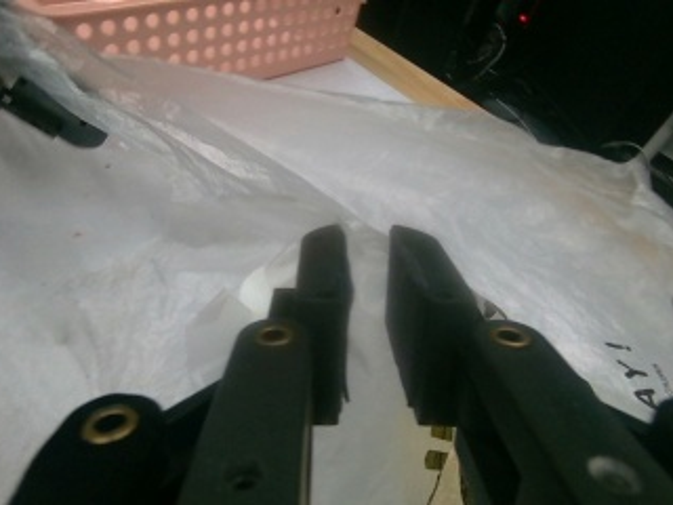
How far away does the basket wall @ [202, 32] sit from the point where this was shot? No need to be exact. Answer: The depth at the basket wall @ [202, 32] is 33 cm.
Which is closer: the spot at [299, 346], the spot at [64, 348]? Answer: Comparing how far the spot at [299, 346] and the spot at [64, 348] are from the camera, the nearer is the spot at [299, 346].
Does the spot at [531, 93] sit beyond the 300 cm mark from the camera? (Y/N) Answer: N
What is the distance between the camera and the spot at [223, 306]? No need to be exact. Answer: Judging by eye, the spot at [223, 306] is 25 cm from the camera.
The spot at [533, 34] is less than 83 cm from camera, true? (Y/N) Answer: N
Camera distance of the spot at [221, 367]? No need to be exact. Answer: The distance between the lens and the spot at [221, 367] is 22 cm.
